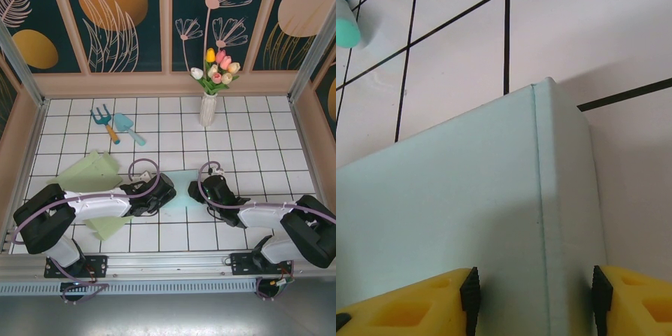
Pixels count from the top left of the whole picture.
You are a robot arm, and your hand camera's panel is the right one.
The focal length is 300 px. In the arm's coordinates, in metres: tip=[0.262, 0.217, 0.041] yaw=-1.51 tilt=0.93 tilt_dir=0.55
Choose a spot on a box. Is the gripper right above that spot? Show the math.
Box: pixel (440, 216)
Spot straight below the gripper: (536, 283)
Error right in the picture ≈ -0.037 m
Error up in the picture ≈ 0.024 m
Picture right, in the arm's axes = (cos(yaw), sin(yaw)) = (cos(-1.51), sin(-1.51)) = (0.061, -0.998)
Picture up, in the arm's axes = (-sin(yaw), cos(yaw)) = (0.998, 0.061)
Move = error right · picture right + error up · picture up = -0.037 · (0.061, -0.998) + 0.024 · (0.998, 0.061) = (0.022, 0.038) m
Target = tip + move = (0.262, 0.217) + (0.022, 0.038) = (0.284, 0.255) m
Distance to move = √(0.022² + 0.038²) = 0.044 m
Lined up (within 0.02 m)? 0.044 ≥ 0.02, so no
